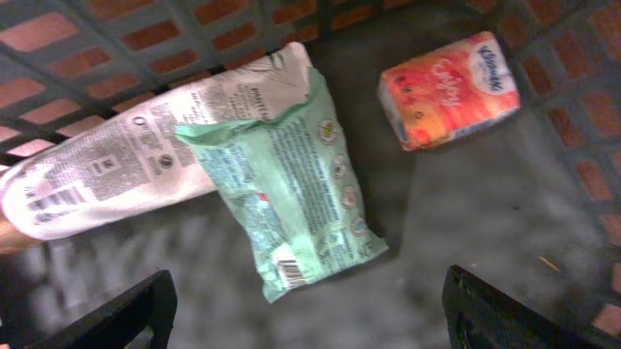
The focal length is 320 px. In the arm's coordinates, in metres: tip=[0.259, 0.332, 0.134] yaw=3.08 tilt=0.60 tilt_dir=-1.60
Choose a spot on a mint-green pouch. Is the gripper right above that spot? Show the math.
Mint-green pouch: pixel (275, 163)
Where the gripper would land: (312, 259)
Error right in the image ~ -0.017 m
Error up in the image ~ 0.045 m
Image right, in the arm's axes = (cos(yaw), sin(yaw)) = (cos(3.08), sin(3.08)) = (-0.998, 0.062)
Image up, in the arm's axes = (-sin(yaw), cos(yaw)) = (-0.062, -0.998)
Move = error right * image right + error up * image up = -0.017 * (-0.998, 0.062) + 0.045 * (-0.062, -0.998) = (0.014, -0.046) m
New position = tip + move = (0.259, 0.332) + (0.014, -0.046) = (0.273, 0.286) m
Length of the move = sqrt(0.014**2 + (-0.046)**2) = 0.048 m
Lined up (within 0.02 m)? 0.048 >= 0.02, so no
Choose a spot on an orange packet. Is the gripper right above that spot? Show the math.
Orange packet: pixel (447, 92)
Where the gripper would land: (312, 259)
Error right in the image ~ 0.080 m
Error up in the image ~ 0.095 m
Image right, in the arm's axes = (cos(yaw), sin(yaw)) = (cos(3.08), sin(3.08)) = (-0.998, 0.062)
Image up, in the arm's axes = (-sin(yaw), cos(yaw)) = (-0.062, -0.998)
Move = error right * image right + error up * image up = 0.080 * (-0.998, 0.062) + 0.095 * (-0.062, -0.998) = (-0.086, -0.090) m
New position = tip + move = (0.259, 0.332) + (-0.086, -0.090) = (0.173, 0.242) m
Length of the move = sqrt((-0.086)**2 + (-0.090)**2) = 0.124 m
Lined up (within 0.02 m)? 0.124 >= 0.02, so no
